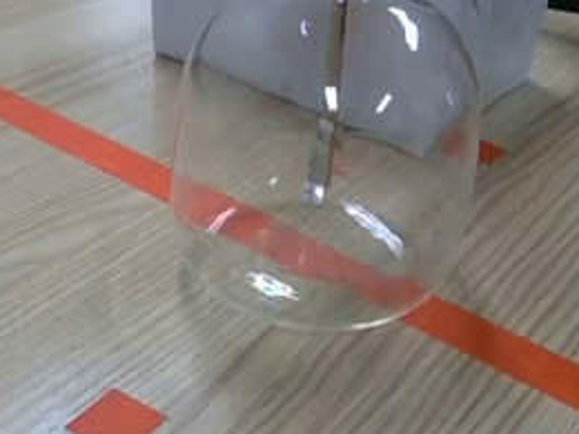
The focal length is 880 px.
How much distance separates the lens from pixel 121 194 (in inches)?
12.98

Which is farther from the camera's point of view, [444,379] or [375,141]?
[444,379]

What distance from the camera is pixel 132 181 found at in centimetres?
33.8

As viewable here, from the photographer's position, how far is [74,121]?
0.375 metres

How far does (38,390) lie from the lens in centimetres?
23.9

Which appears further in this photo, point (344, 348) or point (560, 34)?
point (560, 34)

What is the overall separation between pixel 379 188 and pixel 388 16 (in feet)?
0.149

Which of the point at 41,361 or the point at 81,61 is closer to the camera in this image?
the point at 41,361

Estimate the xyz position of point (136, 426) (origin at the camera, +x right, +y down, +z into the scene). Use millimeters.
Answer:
(-41, 56, 231)

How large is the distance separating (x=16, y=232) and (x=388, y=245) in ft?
0.441

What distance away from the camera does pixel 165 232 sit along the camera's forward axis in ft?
1.019

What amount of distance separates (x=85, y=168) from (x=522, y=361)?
0.591ft

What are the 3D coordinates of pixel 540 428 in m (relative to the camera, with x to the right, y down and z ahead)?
(0.070, 0.060, 0.245)

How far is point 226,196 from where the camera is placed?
0.243 m

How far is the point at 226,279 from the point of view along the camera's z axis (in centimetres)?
26.1

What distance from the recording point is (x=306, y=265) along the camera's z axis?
247 mm

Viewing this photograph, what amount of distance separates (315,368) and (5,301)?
0.324ft

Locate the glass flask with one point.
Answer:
[324, 156]
